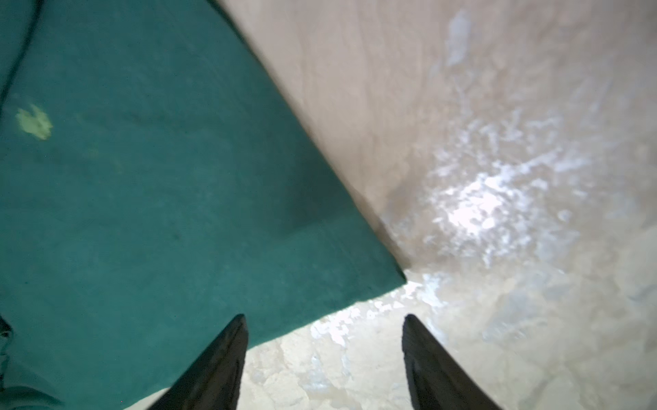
Okay, the point at column 142, row 42 versus the point at column 52, row 107: which one's closer to the camera?
=> point at column 142, row 42
depth from camera for the point at column 261, row 105
Report lengths in centimetres. A rough figure will do.
=> 11
Which of these is closer to the viewer: the point at column 567, row 206 or the point at column 208, row 98?
=> point at column 567, row 206
Not the pixel distance, the real one: how far is the point at column 208, row 98 from the point at column 142, row 42, in centimetres? A rough figure will do.
=> 4
Measure the point at column 304, row 124 to the point at column 567, row 206, straight line. Report lengths in centimetres. A rough figure will do.
=> 11
Work out how far the point at column 304, row 124 is from the camera's viewpoint. Report lengths in centimetres. A rough figure will do.
=> 11
Let me know the depth of the point at column 501, row 166. Report lengths in centimetres. A rough figure will do.
=> 9
